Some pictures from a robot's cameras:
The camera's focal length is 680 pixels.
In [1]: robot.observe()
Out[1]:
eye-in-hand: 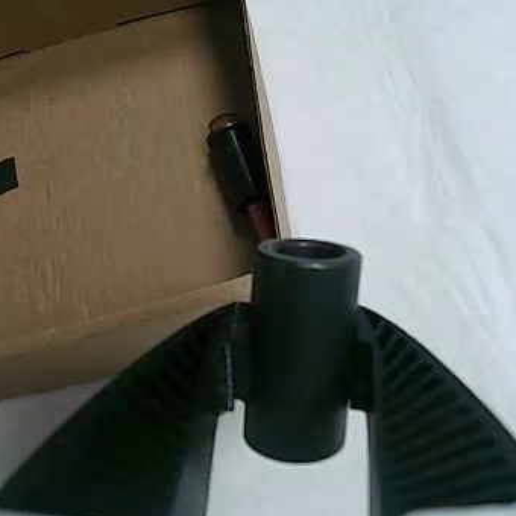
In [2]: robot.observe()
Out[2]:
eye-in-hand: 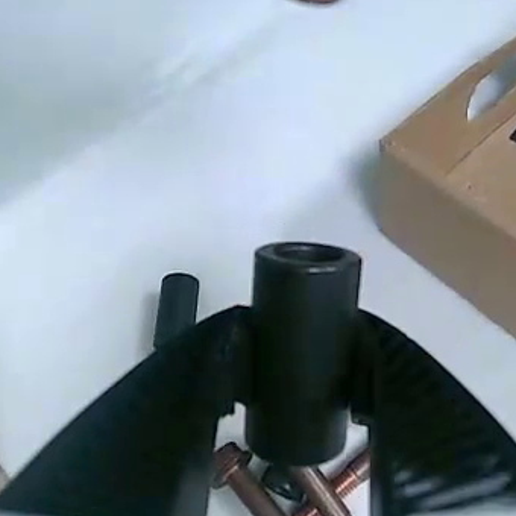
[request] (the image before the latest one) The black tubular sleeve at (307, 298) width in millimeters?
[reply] 19 millimetres
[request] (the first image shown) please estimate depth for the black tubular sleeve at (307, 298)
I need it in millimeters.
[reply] 126 millimetres
